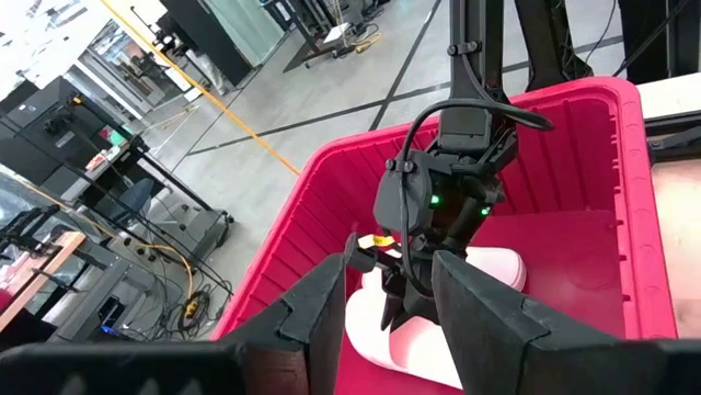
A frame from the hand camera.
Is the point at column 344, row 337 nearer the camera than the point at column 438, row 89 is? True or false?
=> True.
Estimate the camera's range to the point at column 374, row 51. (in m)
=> The depth at the point at column 374, row 51 is 4.21 meters.
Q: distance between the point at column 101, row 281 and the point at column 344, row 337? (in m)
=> Measured in 3D, the distance from the point at column 101, row 281 to the point at column 344, row 337 is 2.67 meters.
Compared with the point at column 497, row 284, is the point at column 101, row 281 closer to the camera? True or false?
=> False.
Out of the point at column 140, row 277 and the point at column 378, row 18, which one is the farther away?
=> Between the point at column 140, row 277 and the point at column 378, row 18, the greater distance from the camera belongs to the point at column 378, row 18.
